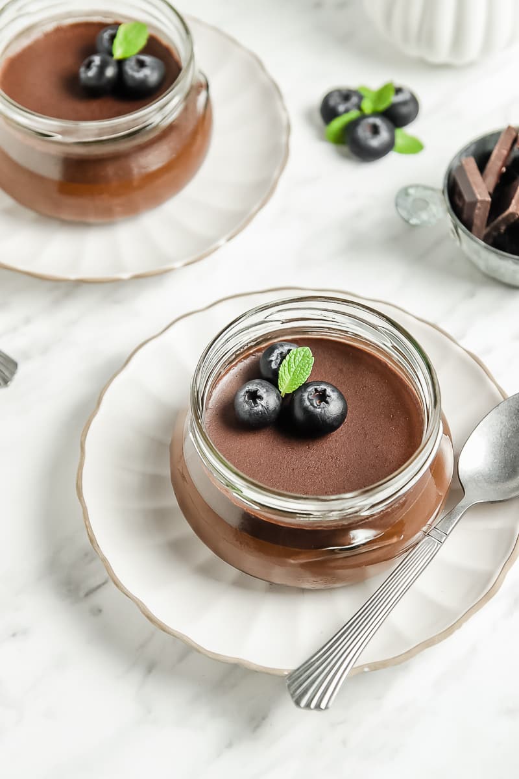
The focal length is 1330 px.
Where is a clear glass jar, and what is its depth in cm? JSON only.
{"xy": [305, 519], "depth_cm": 37.5}
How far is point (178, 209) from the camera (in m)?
0.49
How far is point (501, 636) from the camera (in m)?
0.41
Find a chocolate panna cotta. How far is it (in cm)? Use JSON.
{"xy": [312, 444], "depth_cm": 39.7}
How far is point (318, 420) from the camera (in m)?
0.39
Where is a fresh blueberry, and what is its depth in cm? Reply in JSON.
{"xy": [317, 408], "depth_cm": 38.8}
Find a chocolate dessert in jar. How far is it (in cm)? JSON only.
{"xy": [303, 465], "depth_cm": 39.3}
